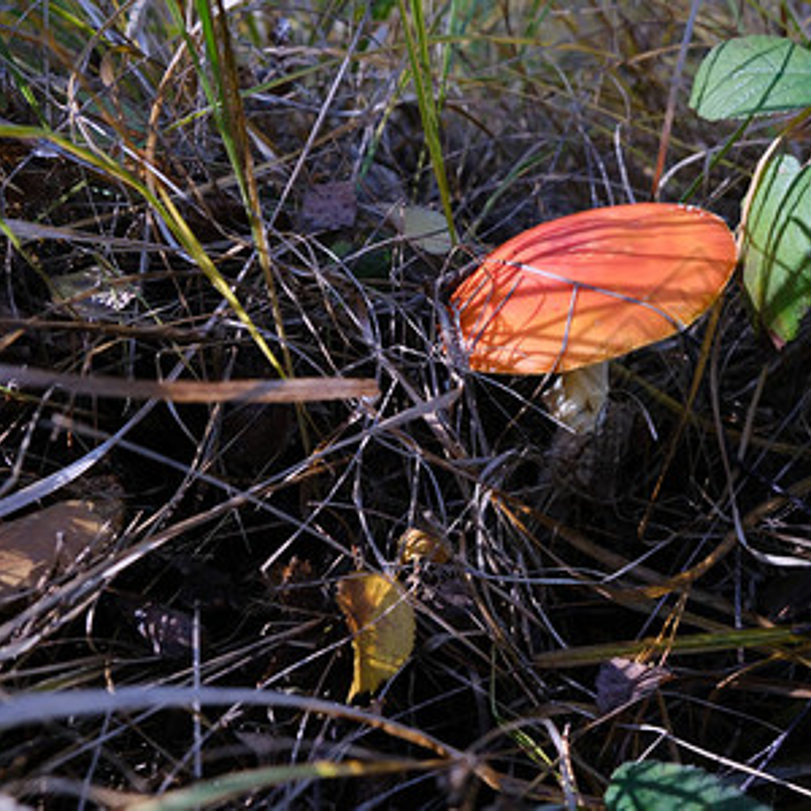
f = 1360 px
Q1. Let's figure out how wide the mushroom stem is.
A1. 0.022 metres

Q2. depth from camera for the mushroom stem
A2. 0.521 metres

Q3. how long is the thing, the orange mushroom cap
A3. 0.099 metres

